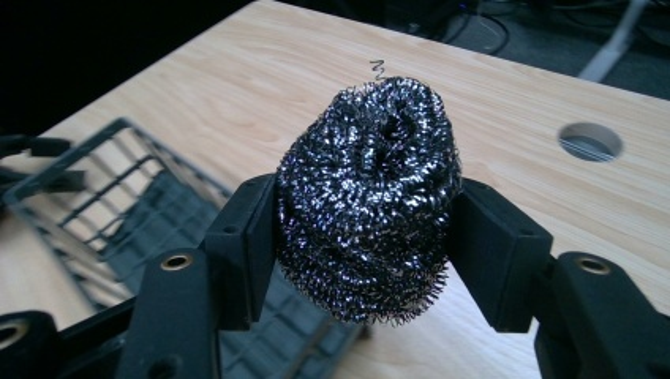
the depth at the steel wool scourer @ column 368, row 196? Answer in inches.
3.2 in
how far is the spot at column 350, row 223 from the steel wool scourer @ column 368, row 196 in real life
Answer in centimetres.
0.8 cm
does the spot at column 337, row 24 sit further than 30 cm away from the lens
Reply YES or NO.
YES
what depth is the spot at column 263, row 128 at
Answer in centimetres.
38.5 cm
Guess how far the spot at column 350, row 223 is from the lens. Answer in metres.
0.082 m
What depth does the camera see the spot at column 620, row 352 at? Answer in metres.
0.048 m
